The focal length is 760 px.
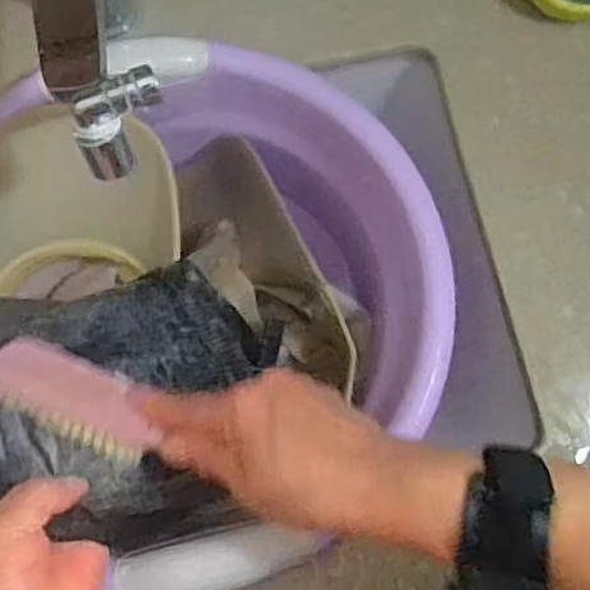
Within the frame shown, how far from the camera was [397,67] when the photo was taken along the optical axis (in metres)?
0.54

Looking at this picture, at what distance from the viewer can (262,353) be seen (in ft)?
1.85

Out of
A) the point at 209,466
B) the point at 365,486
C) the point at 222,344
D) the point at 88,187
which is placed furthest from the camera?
the point at 88,187

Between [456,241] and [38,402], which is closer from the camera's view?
[38,402]

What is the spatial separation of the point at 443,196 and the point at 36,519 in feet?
1.09

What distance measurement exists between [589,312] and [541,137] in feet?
0.42

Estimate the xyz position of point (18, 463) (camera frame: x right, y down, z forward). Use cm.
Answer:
(-13.7, 8.3, 39.0)

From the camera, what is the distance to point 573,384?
0.48 meters

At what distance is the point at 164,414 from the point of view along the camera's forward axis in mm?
392

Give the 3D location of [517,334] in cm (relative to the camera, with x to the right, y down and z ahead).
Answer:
(14.5, 2.6, 49.2)

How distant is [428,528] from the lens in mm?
315

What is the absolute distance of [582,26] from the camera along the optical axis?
53.9 centimetres

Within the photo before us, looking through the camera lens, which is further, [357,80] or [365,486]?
[357,80]

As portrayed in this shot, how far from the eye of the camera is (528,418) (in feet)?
1.59

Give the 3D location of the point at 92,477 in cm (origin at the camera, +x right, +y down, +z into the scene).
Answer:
(-10.4, 9.3, 40.4)

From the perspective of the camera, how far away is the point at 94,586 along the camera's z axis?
370 mm

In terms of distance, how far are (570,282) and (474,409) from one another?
0.347 ft

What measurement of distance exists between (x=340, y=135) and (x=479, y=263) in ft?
0.42

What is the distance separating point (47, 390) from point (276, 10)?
0.32 meters

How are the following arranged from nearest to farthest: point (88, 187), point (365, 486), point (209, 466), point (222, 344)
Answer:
point (365, 486), point (209, 466), point (222, 344), point (88, 187)

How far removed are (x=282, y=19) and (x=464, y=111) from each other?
5.92 inches

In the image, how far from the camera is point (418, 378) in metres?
0.47

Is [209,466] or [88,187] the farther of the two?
[88,187]
